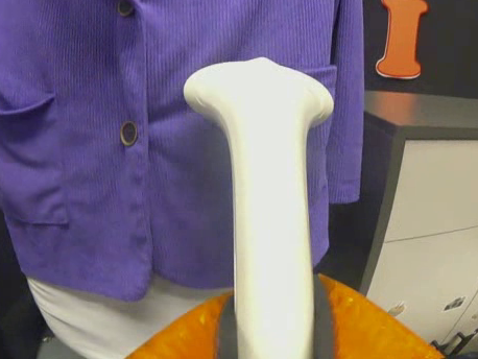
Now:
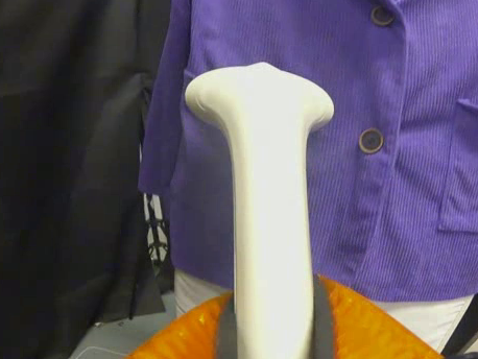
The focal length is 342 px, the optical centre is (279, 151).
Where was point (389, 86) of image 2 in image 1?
[134, 76]
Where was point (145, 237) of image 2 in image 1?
hidden
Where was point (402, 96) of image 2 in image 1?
[145, 84]
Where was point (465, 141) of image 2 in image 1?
hidden
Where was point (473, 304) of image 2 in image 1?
[341, 275]
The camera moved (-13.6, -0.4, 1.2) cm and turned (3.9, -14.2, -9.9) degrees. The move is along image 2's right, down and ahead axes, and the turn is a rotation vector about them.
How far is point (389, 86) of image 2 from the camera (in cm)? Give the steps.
In image 1: (134, 76)
Lens distortion: too large to triangulate
Depth by eye ≈ 28.3 cm
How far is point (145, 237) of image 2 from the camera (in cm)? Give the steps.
In image 1: hidden, so can't triangulate
Depth by eye ≈ 117.5 cm
